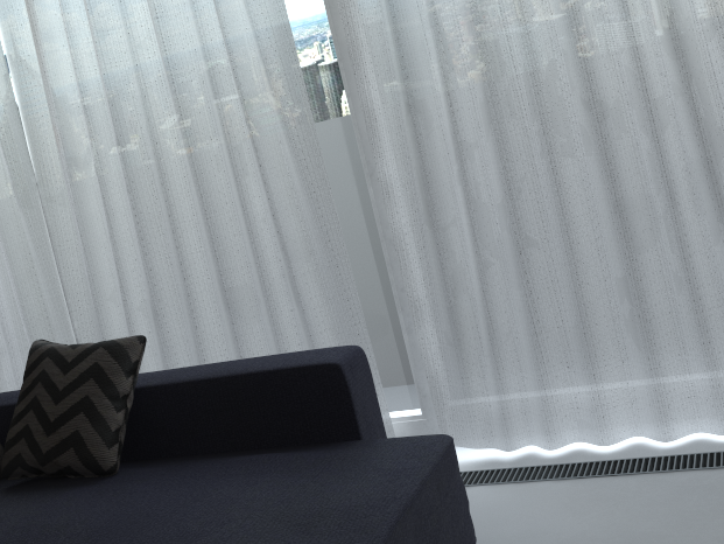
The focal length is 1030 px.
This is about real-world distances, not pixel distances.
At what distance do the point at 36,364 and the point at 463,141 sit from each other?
4.54 ft

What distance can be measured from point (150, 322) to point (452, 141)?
1301 mm

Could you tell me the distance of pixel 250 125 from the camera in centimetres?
323

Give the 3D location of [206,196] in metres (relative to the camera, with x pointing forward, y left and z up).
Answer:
(3.36, 0.51, 0.25)

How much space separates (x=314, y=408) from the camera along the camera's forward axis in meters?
2.68

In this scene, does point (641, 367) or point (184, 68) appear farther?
point (184, 68)

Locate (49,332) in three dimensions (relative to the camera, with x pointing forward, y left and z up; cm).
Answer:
(376, 115, -22)

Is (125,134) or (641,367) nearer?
(641,367)

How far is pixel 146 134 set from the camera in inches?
136

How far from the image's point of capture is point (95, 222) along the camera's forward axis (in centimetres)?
358

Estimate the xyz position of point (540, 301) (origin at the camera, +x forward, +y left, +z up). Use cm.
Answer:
(303, -51, -8)

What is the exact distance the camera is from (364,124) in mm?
3233

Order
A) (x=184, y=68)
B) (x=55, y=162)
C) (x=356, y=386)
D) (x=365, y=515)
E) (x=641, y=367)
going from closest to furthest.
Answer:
(x=365, y=515), (x=356, y=386), (x=641, y=367), (x=184, y=68), (x=55, y=162)

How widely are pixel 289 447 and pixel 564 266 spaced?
94 centimetres

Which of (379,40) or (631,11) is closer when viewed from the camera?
(631,11)

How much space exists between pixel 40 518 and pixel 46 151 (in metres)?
1.56

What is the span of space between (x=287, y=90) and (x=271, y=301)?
0.69 m

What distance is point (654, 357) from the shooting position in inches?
116

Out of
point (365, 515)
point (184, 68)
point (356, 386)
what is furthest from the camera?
point (184, 68)

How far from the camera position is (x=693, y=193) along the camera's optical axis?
9.40 ft

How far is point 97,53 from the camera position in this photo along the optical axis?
3370 millimetres

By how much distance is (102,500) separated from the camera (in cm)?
250

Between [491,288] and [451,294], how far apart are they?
0.38 ft
